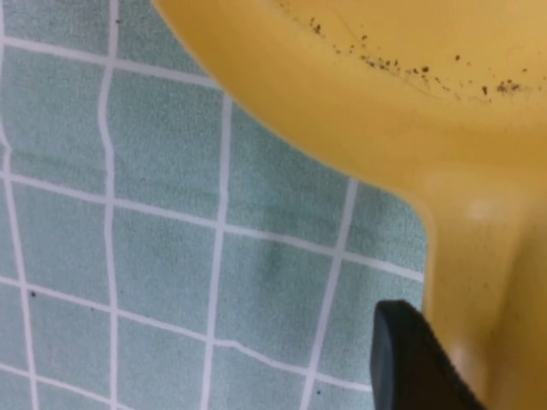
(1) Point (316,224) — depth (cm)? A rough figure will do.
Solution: 18 centimeters, roughly.
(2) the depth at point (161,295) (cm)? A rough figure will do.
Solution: 21 centimeters, roughly.
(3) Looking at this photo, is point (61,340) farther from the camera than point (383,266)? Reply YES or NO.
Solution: YES.
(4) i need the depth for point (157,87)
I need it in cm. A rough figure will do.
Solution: Estimated at 18 centimeters.
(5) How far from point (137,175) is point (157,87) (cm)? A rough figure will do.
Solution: Estimated: 4 centimeters.
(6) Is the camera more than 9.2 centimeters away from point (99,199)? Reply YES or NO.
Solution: YES.
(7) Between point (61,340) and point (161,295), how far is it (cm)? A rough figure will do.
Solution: Just about 6 centimeters.
